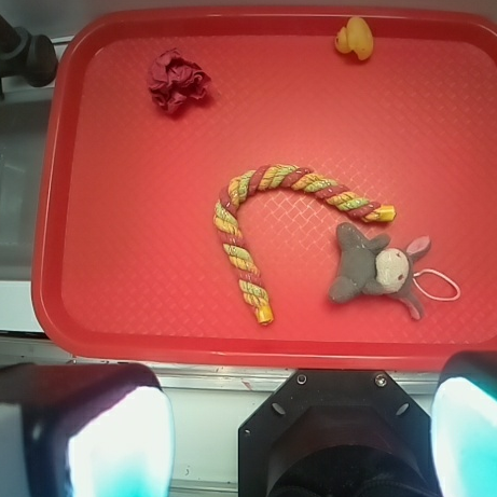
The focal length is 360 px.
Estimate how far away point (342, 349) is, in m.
0.275
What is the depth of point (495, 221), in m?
0.291
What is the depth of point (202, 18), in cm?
30.6
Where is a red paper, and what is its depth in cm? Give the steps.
Position in the image: (176, 81)
Endpoints: (155, 103), (194, 63)
Size in the image = √((194 − 155)² + (103 − 63)²) = 56 px
Real size ≈ 4.7 cm
Distance from the camera = focal length × real size / size in the image = 360 × 4.7 / 56 = 30.2 cm
